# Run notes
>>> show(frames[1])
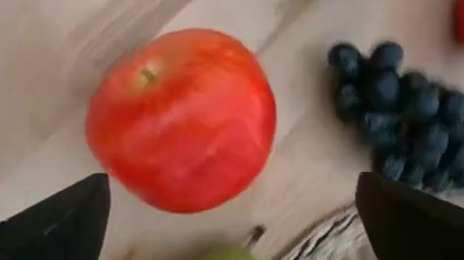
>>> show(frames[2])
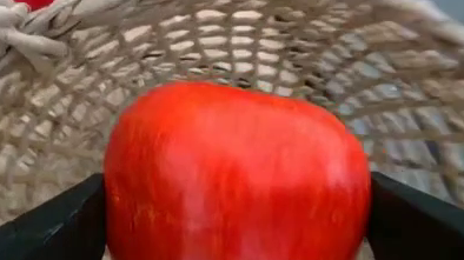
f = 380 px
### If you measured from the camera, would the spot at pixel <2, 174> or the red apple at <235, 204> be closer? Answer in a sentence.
The red apple at <235, 204> is in front.

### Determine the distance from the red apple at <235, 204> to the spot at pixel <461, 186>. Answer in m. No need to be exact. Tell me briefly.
Best guess: 0.24 meters.

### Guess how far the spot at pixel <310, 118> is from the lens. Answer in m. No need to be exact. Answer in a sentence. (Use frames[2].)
I'd say 0.09 meters.

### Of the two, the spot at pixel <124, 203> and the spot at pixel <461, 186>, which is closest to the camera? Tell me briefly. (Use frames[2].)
The spot at pixel <124, 203>, I think.

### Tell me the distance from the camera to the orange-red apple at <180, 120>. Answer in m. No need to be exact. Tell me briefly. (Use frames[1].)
Maybe 0.12 meters.

